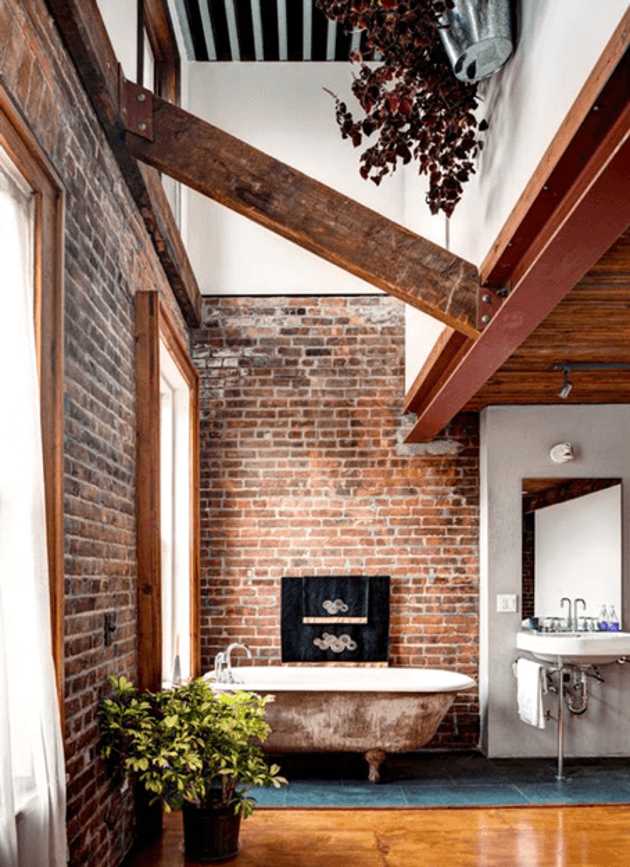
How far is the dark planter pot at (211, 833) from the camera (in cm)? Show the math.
Endpoints: (210, 807), (210, 863)
Actual size ≈ 23.7 cm
Size in pixels = 863 - 807 = 56 px
Focal length ≈ 1010 px
Distance = focal length × actual size / size in pixels = 1010 × 23.7 / 56 = 427.4 cm
